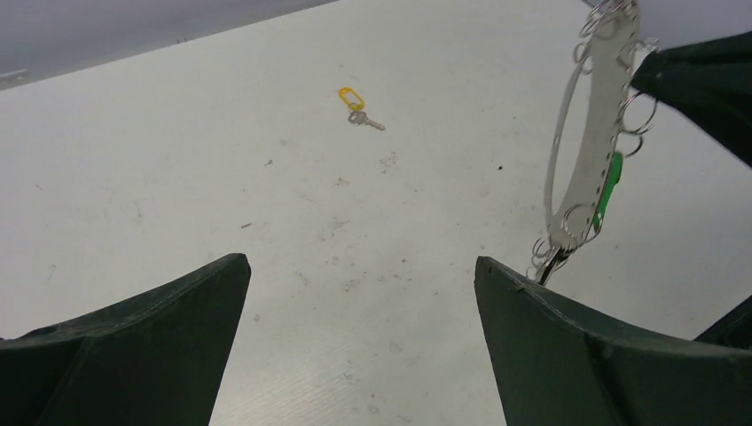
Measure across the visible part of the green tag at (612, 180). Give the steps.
True span ≈ 4.7 cm
Opposite edges: (596, 230), (621, 153)
Apparent span = √((621 - 596)² + (230 - 153)²) = 81 px
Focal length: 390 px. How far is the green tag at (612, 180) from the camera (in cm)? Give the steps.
Distance from the camera = focal length · true span / apparent span = 390 · 4.7 / 81 = 22.6 cm
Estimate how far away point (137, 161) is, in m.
0.479
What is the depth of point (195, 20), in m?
0.620
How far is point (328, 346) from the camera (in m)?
0.380
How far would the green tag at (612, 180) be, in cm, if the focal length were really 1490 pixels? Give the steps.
Distance from the camera = focal length · true span / apparent span = 1490 · 4.7 / 81 = 86.5 cm
